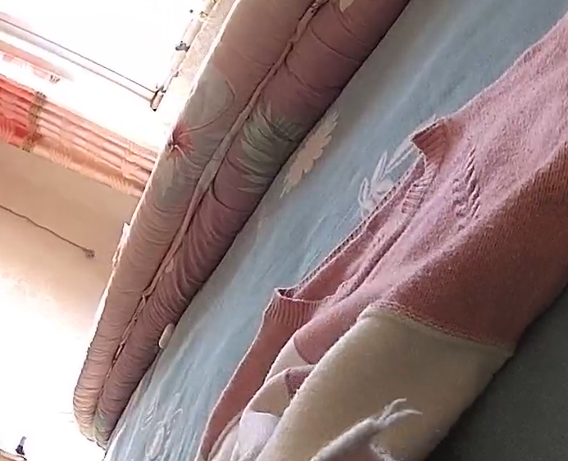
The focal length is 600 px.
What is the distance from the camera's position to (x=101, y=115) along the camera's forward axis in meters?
2.771

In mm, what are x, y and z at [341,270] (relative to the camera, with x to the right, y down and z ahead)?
(46, 32, 496)

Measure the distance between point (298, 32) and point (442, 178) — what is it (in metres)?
0.680

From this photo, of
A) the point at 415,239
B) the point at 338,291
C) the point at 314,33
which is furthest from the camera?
the point at 314,33

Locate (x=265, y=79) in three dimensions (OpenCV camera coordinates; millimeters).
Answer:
(-31, -264, 1044)

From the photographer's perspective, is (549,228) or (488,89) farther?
(488,89)

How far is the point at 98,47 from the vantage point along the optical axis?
9.414ft

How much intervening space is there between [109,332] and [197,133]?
2.008 ft

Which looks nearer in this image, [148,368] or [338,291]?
[338,291]

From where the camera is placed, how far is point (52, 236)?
2920mm

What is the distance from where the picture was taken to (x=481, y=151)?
0.347m

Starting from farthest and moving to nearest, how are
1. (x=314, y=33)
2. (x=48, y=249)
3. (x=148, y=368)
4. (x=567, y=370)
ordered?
(x=48, y=249), (x=148, y=368), (x=314, y=33), (x=567, y=370)

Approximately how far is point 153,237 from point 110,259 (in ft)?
5.927

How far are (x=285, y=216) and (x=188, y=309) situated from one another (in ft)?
1.787

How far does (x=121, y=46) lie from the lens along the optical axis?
2855 mm

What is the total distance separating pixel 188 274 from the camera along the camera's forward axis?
1.254 m

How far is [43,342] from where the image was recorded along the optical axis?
2416mm

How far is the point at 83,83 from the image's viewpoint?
2.836 m

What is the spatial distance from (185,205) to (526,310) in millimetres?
1019

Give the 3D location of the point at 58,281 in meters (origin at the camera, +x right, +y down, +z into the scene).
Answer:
(-1.049, 0.203, 2.719)

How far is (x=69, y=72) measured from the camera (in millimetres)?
2825

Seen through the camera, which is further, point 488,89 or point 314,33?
point 314,33

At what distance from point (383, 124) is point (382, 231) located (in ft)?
0.651
